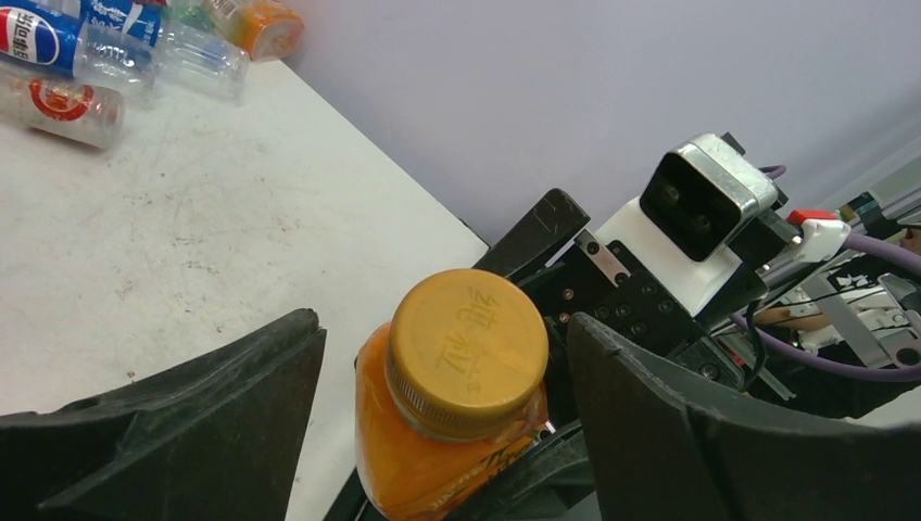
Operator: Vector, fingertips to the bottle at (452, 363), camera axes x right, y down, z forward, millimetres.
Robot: (4, 5, -43)
